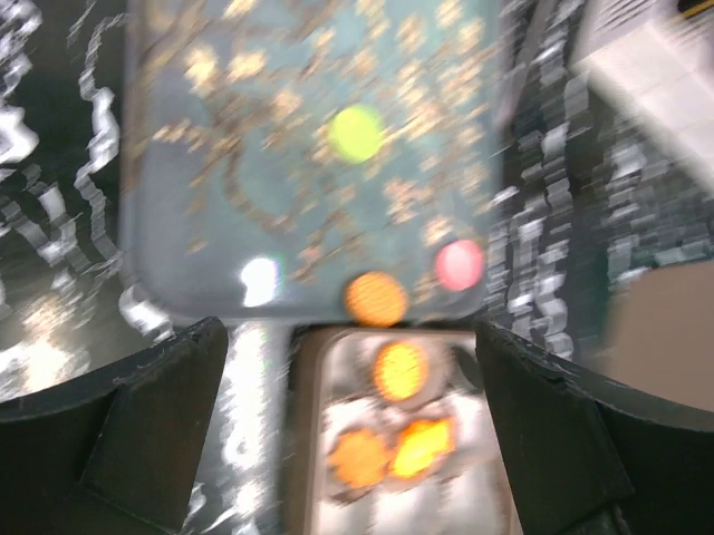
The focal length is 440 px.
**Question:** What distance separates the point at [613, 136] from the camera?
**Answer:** 52cm

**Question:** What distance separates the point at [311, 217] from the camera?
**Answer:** 35cm

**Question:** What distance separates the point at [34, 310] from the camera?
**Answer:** 27cm

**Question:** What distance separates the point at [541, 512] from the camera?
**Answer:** 10cm

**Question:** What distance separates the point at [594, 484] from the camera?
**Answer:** 8cm

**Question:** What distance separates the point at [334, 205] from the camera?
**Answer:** 36cm

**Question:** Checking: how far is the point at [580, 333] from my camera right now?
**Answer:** 49cm

